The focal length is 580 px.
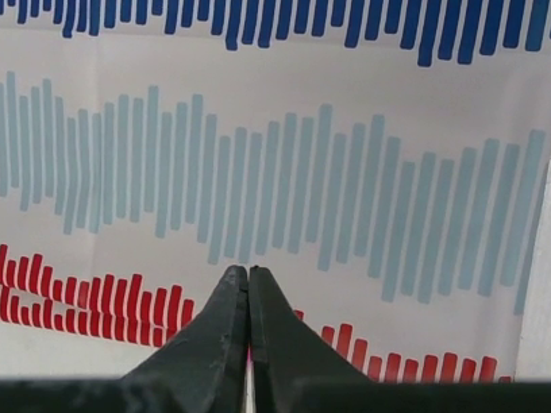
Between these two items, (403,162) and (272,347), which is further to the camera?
(403,162)

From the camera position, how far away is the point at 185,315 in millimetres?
308

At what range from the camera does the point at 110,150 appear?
306 millimetres

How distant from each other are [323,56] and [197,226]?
0.348 feet

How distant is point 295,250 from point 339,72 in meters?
0.088

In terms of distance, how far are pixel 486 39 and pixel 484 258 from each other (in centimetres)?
9.5

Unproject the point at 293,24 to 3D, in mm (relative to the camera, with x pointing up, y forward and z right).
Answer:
(83, 266, 8)

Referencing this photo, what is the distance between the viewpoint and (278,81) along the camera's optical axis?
27.3 cm

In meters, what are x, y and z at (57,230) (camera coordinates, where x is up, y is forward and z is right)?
(-0.013, 0.326, -0.124)

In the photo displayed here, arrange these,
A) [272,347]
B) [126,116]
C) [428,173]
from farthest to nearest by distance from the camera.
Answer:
[126,116] > [428,173] > [272,347]

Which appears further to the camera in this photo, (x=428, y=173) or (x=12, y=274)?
(x=12, y=274)

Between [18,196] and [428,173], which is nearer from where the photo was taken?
[428,173]

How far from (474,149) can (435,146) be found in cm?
1.6

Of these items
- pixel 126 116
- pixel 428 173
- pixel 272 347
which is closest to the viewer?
pixel 272 347

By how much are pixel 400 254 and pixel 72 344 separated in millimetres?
205

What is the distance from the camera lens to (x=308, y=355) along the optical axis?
0.089 metres

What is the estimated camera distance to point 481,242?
263mm

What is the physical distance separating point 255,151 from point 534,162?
0.124 meters

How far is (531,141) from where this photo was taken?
9.80 inches

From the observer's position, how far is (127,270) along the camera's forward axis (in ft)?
1.033

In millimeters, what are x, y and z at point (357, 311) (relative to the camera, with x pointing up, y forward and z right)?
(-51, 285, 39)

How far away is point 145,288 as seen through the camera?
313 millimetres

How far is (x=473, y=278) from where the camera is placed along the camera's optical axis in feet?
0.878
